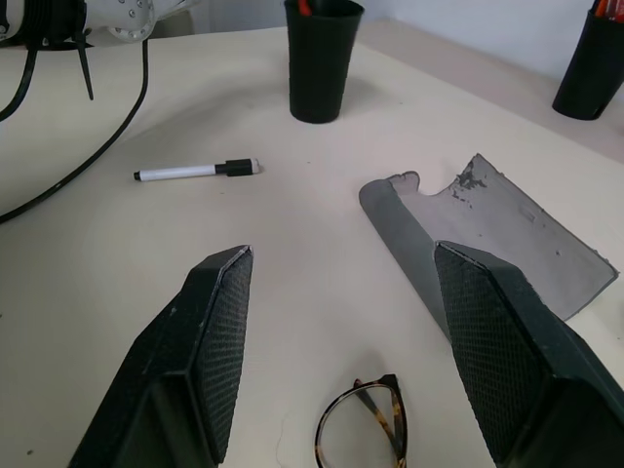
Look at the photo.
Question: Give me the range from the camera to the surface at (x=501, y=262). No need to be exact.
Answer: ~3 inches

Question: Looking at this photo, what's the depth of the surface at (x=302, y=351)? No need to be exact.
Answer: ~9 inches

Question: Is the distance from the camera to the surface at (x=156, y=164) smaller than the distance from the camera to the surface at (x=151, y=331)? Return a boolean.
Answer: false

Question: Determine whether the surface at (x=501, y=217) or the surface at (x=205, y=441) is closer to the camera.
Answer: the surface at (x=205, y=441)

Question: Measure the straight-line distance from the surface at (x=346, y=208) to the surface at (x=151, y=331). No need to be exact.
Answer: ~11 inches

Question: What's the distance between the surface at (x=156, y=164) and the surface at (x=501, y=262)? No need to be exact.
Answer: ~13 inches

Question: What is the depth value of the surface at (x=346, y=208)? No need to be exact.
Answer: ~13 inches

